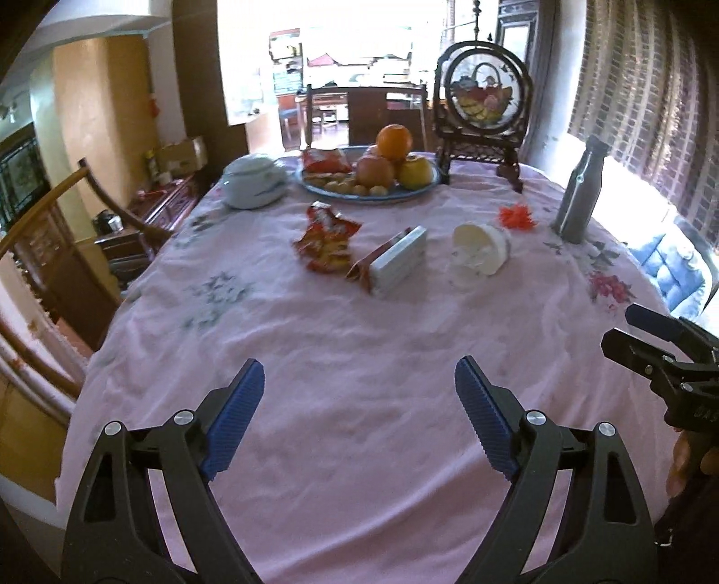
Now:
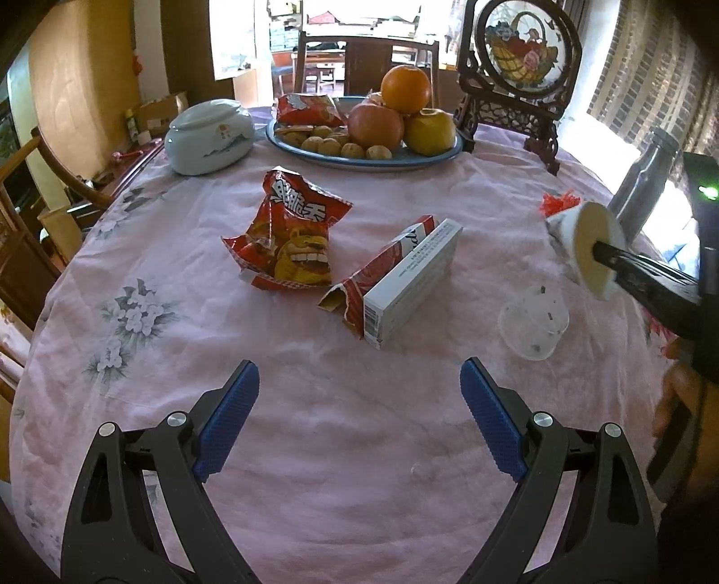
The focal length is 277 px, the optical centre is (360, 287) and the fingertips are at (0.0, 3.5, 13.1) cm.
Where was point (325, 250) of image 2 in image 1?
[348, 248]
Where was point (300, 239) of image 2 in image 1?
[333, 243]
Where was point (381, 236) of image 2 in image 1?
[381, 242]
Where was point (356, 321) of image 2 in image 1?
[367, 282]
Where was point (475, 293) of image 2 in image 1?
[445, 277]
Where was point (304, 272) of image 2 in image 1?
[336, 260]
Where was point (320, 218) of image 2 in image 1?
[343, 232]
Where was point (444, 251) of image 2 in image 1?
[416, 244]
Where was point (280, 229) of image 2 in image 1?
[321, 237]
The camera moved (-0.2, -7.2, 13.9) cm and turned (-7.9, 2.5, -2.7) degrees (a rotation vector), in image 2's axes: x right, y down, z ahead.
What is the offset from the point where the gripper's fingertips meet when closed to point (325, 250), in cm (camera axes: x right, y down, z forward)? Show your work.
Same point in image 1: (348, 248)
Lens distortion: small
Without the rotation = (348, 248) rotated by (7.9, -2.5, 2.7) degrees = (338, 207)
Disparity in y = 207 - 250 = -43 px
Pixels from centre = 207 - 287 = -80 px
Depth = (focal length · move down - pixels from centre · move ahead) / disparity = (277 · (-7.2) - (-80) · 13.9) / (-43) = (-1994.4 - (-1112)) / (-43) = -882.4 / (-43) = 20.5 cm
Right of the camera = (x - centre x) · depth / focal length = (325 - 360) · 20.5 / 277 = -2.6 cm
Down from the camera = (y - centre y) · depth / focal length = (250 - 287) · 20.5 / 277 = -2.7 cm
Offset = (right, down, depth) - fingertips = (-2.6, -2.7, 20.5) - (0.0, 3.5, 13.1) = (-2.6, -6.2, 7.4) cm
Between the fingers? no
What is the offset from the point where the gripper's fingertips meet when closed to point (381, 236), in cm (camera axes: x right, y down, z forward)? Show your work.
Same point in image 1: (381, 242)
Lens distortion: small
Without the rotation = (381, 242) rotated by (7.9, -2.5, 2.7) degrees = (372, 203)
Disparity in y = 203 - 236 = -33 px
Pixels from centre = 203 - 287 = -84 px
Depth = (focal length · move down - pixels from centre · move ahead) / disparity = (277 · (-7.2) - (-84) · 13.9) / (-33) = (-1994.4 - (-1167.6)) / (-33) = -826.8 / (-33) = 25.1 cm
Right of the camera = (x - centre x) · depth / focal length = (381 - 360) · 25.1 / 277 = 1.9 cm
Down from the camera = (y - centre y) · depth / focal length = (236 - 287) · 25.1 / 277 = -4.6 cm
Offset = (right, down, depth) - fingertips = (1.9, -4.6, 25.1) - (0.0, 3.5, 13.1) = (1.9, -8.1, 12.0) cm
Between the fingers? no
